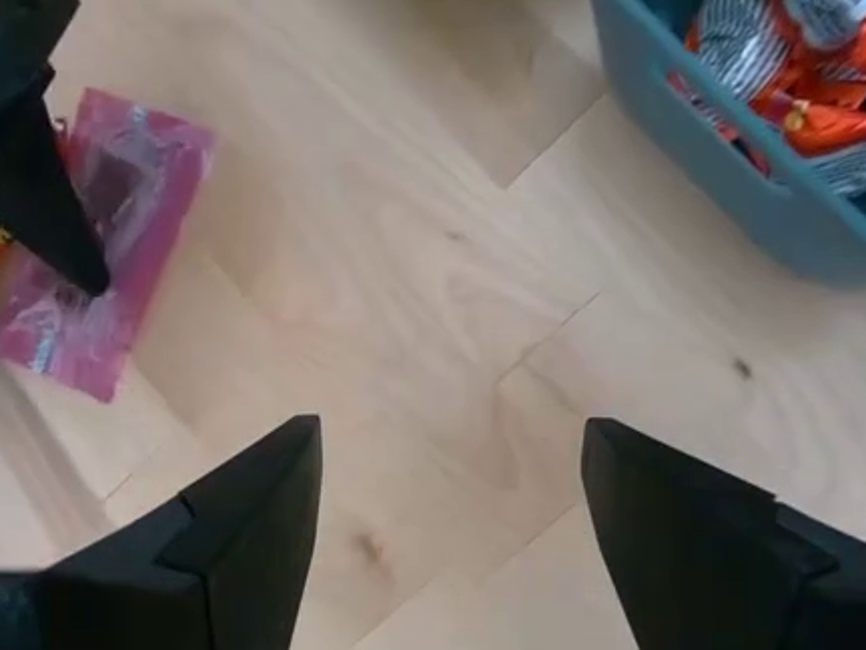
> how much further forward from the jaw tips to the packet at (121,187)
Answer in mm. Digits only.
161
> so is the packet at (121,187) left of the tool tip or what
Yep
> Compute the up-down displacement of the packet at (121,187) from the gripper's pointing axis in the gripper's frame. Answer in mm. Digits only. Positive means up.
16
